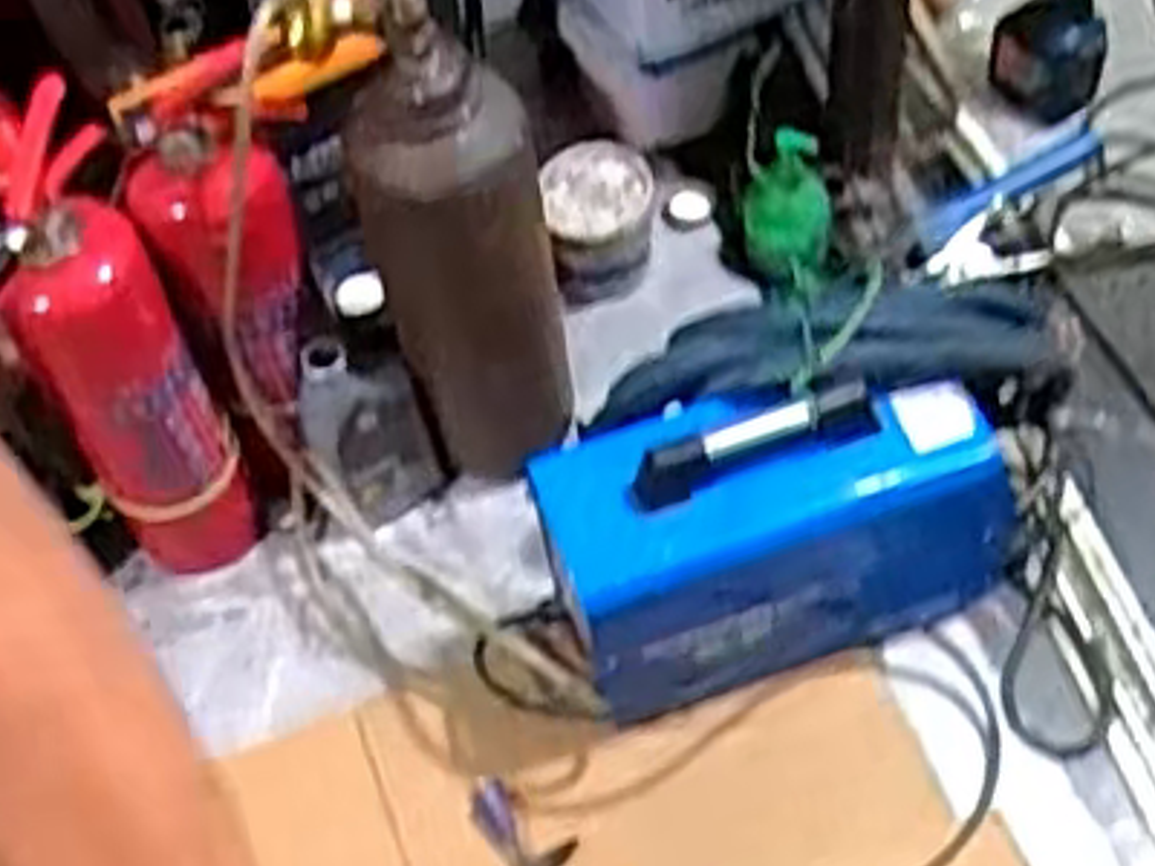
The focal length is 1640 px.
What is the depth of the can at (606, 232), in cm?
165.7
